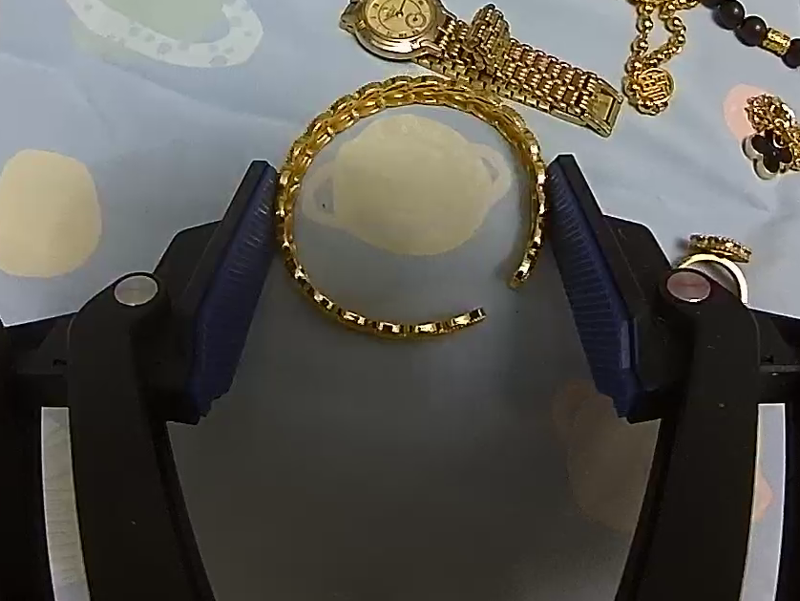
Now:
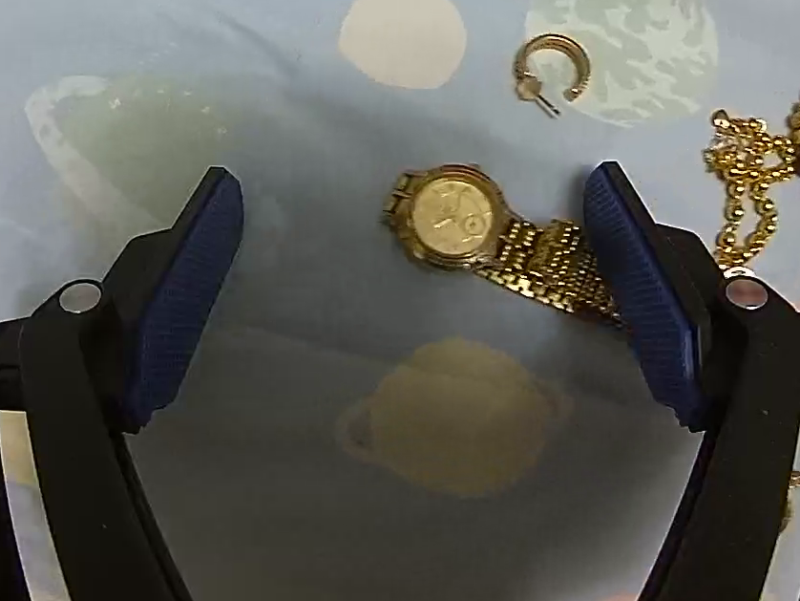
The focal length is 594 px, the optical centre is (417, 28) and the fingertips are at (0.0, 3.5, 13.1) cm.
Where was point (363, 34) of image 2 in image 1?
out of view
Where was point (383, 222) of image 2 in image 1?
[342, 22]
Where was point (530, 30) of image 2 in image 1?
out of view
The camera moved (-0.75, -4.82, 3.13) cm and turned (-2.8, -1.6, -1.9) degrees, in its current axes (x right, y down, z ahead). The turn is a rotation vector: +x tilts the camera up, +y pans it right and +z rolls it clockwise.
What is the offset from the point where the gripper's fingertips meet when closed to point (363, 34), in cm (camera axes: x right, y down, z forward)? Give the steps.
Match in image 1: out of view, so can't triangulate
Depth ≈ 13.9 cm
Right of the camera = (x - centre x) * depth / focal length = (363 - 417) * 13.9 / 594 = -1.3 cm
Down from the camera = (y - centre y) * depth / focal length = (34 - 28) * 13.9 / 594 = 0.1 cm
From the fingertips = (right, down, depth) - fingertips = (-1.3, 0.1, 13.9) - (0.0, 3.5, 13.1) = (-1.3, -3.4, 0.8) cm
Between the fingers? no
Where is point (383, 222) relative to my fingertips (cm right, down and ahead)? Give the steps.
Match in image 1: (342, 22)
Lens distortion: small
Corrected for the turn = (342, 22) rotated by (2.8, 1.6, 1.9) degrees = (359, -9)
Disparity in y = -9 - 222 = -231 px
Pixels from centre = -9 - 28 = -37 px
Depth = (focal length * move down - pixels from centre * move ahead) / disparity = (594 * (-4.82) - (-37) * 3.13) / (-231) = (-2863.08 - (-115.81)) / (-231) = -2747.27 / (-231) = 11.9 cm
Right of the camera = (x - centre x) * depth / focal length = (383 - 417) * 11.9 / 594 = -0.7 cm
Down from the camera = (y - centre y) * depth / focal length = (222 - 28) * 11.9 / 594 = 3.9 cm
From the fingertips = (right, down, depth) - fingertips = (-0.7, 3.9, 11.9) - (0.0, 3.5, 13.1) = (-0.7, 0.4, -1.2) cm
Between the fingers? yes
